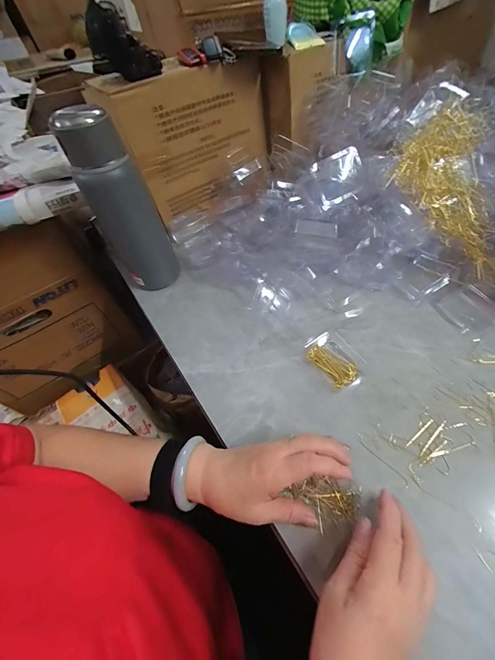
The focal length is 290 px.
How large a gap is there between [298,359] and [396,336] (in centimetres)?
15.2

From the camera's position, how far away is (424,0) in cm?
44.3

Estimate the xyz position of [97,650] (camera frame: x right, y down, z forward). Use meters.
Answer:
(-0.085, 0.185, 0.207)

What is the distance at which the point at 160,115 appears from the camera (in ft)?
1.481

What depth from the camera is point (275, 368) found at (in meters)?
0.418

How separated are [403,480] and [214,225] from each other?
1.679ft

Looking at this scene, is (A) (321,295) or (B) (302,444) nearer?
(B) (302,444)

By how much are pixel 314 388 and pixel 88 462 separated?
0.859 feet

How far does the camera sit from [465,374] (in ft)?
1.199

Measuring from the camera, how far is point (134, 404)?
0.729 metres

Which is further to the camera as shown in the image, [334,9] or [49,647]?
[334,9]

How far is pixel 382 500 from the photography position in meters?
0.277

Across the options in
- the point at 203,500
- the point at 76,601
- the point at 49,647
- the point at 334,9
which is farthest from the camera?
the point at 334,9

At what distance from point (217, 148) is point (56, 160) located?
0.269 m

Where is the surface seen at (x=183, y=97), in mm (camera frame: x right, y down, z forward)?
(-106, -392, 449)

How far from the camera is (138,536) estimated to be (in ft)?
0.899

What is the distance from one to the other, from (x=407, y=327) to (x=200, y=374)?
0.318 m

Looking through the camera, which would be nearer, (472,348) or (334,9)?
(472,348)

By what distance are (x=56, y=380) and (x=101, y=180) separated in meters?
0.556

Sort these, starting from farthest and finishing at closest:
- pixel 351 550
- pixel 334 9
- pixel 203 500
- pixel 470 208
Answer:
1. pixel 334 9
2. pixel 470 208
3. pixel 203 500
4. pixel 351 550

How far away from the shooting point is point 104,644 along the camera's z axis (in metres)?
0.211

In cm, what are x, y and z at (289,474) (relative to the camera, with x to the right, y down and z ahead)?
(4.1, 13.0, 28.4)

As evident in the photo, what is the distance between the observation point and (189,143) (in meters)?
0.506
